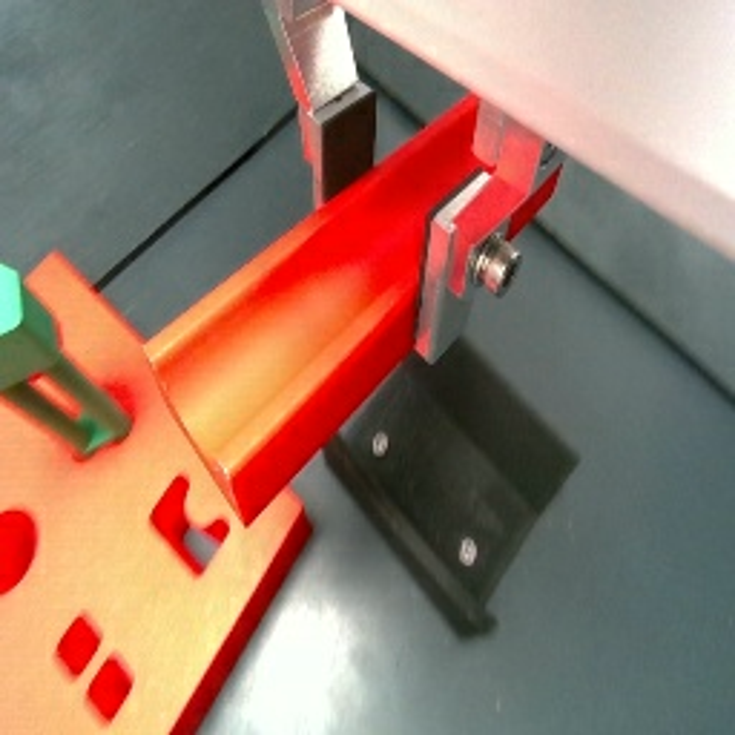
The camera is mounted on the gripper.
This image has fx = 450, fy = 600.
depth of the point at column 423, row 707 (millimeters)	260
more remote of the point at column 199, row 687 and the point at column 357, row 113	point at column 199, row 687
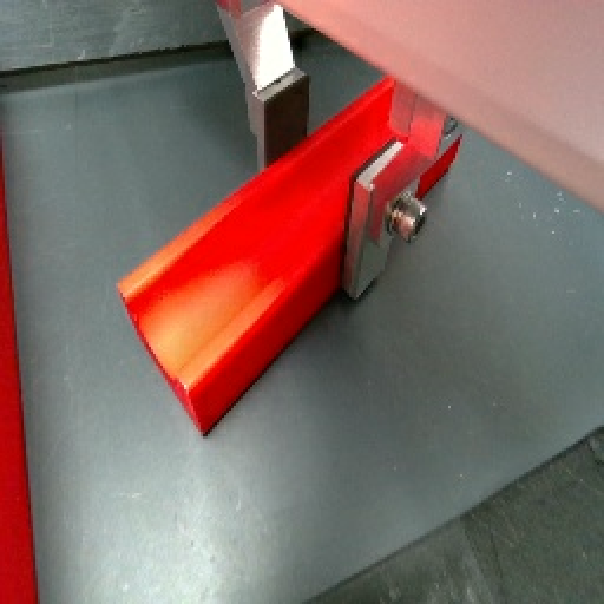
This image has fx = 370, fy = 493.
depth of the point at column 67, row 355 (millimeters)	125
more remote of the point at column 569, row 345 and the point at column 232, row 385	point at column 569, row 345
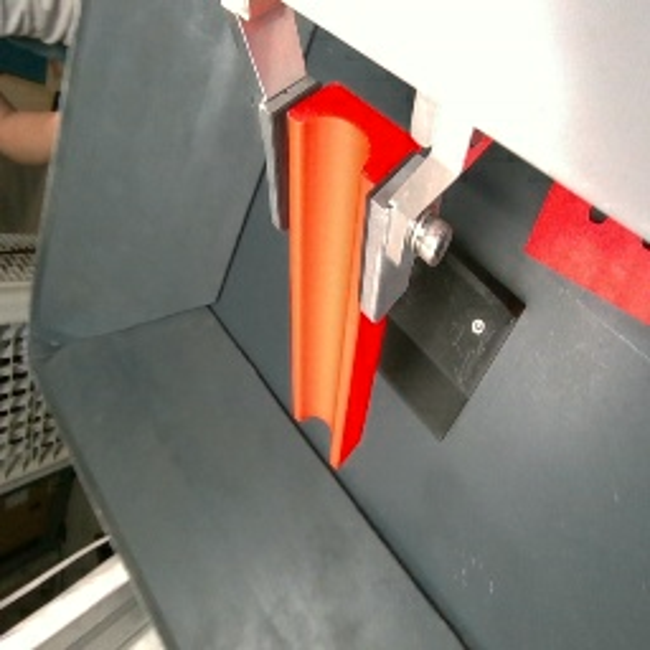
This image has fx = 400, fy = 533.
depth of the point at column 267, row 272 (millimeters)	472
more remote of the point at column 323, row 194 and the point at column 69, row 600	point at column 69, row 600
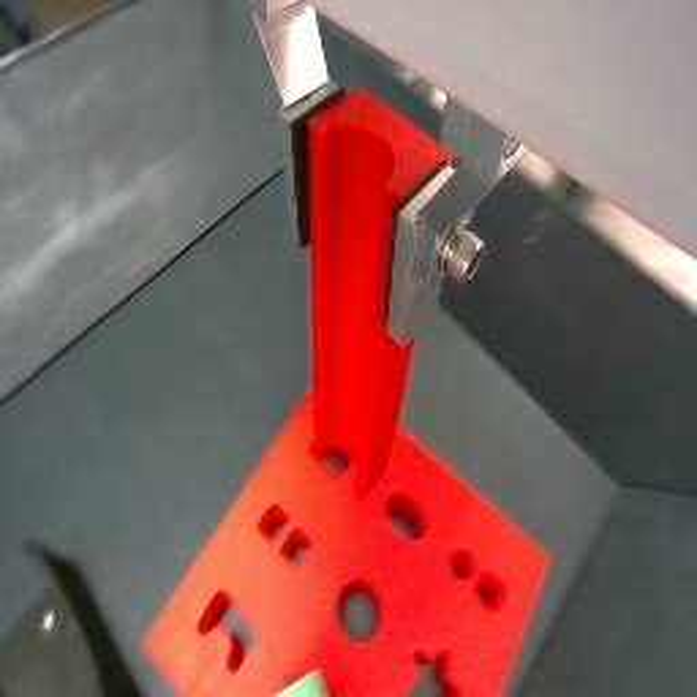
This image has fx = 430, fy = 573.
depth of the point at column 649, row 289 (millimeters)	340
more remote of the point at column 91, row 526 and the point at column 142, row 338	point at column 142, row 338
